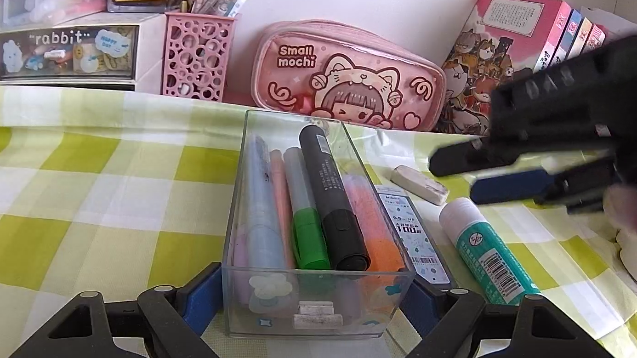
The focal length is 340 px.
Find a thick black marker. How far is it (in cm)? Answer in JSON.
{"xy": [332, 201], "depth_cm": 17.7}
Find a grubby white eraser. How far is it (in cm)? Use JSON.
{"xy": [421, 183], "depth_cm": 28.3}
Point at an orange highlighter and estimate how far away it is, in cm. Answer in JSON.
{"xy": [377, 224], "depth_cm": 16.0}
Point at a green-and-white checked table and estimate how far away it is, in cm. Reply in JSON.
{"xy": [85, 206], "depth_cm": 17.9}
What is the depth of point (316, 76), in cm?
33.6
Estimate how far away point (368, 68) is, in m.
0.34
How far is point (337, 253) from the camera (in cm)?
14.7
